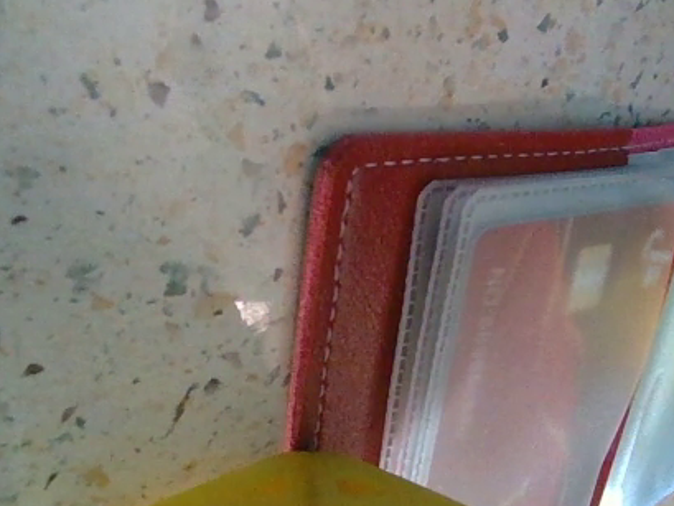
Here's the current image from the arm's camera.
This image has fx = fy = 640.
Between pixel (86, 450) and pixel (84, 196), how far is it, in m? Roughly 0.030 m.
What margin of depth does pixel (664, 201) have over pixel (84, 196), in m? The gap is 0.049 m.
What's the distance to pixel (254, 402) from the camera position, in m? Looks like 0.085 m.
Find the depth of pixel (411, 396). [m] 0.091 m, roughly.
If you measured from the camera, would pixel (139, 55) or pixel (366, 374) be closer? That's pixel (139, 55).
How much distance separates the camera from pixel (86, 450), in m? I'd say 0.072 m.
